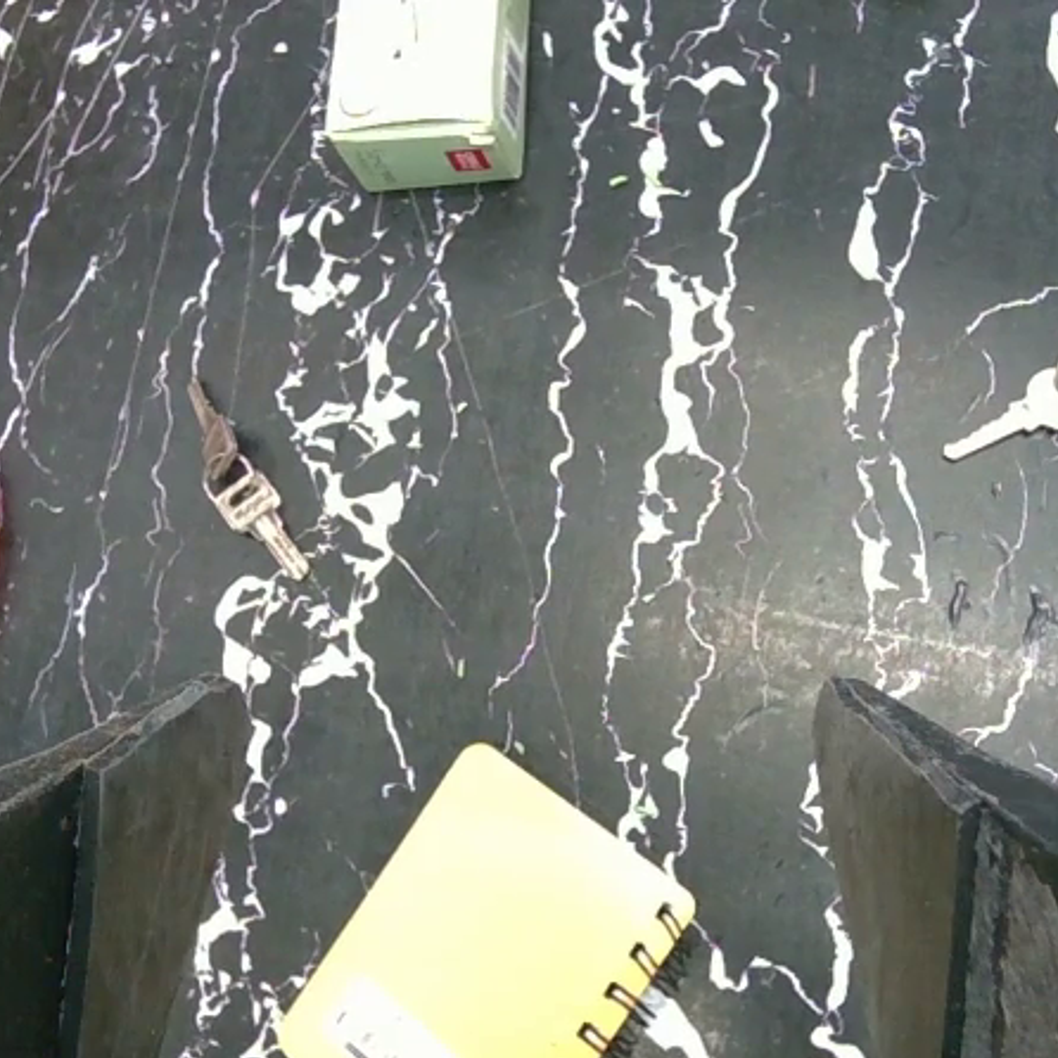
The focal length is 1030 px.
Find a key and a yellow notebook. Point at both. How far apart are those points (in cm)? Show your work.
Key: at (250, 499), depth ≈ 33.6 cm
Yellow notebook: at (501, 950), depth ≈ 28.3 cm
Offset in the image plane ≈ 15.5 cm
Depth offset = 33.6 − 28.3 = 5.3 cm
Distance = √(offset in the image plane² + depth offset²) = √(15.5² + 5.3²) = 16.4 cm
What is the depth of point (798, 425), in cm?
30.7
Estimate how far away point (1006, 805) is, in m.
0.092
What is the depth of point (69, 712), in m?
0.338
